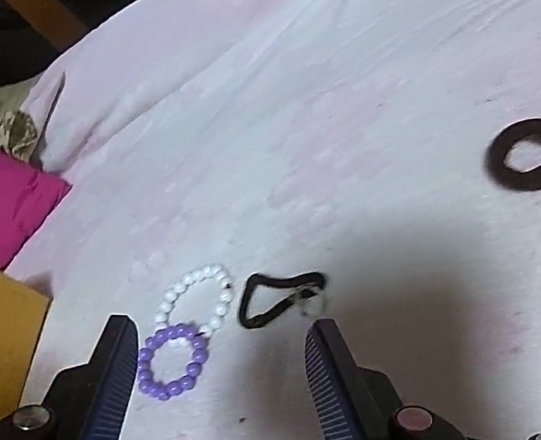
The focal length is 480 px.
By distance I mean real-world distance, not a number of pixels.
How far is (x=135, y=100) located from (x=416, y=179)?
455 millimetres

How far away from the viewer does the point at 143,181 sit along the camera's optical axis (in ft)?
1.53

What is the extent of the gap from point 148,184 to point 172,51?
9.17 inches

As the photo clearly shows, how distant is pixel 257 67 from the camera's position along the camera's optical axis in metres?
0.47

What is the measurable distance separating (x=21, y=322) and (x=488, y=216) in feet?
1.29

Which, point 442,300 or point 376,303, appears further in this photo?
point 376,303

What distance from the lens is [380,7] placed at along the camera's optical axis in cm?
39.6

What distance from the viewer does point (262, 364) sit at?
25.4cm

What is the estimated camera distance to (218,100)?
0.47 metres

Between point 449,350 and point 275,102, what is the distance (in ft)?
0.88

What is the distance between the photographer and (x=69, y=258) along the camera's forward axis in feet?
1.52

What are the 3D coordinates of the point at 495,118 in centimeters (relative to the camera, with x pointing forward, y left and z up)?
(25.1, -13.3, 5.7)

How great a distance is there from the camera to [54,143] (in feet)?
2.25

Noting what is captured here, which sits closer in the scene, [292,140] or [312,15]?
[292,140]

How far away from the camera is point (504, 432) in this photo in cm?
16.1

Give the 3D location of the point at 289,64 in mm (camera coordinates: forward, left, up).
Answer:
(429, -20, 145)

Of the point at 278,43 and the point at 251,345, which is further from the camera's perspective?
the point at 278,43
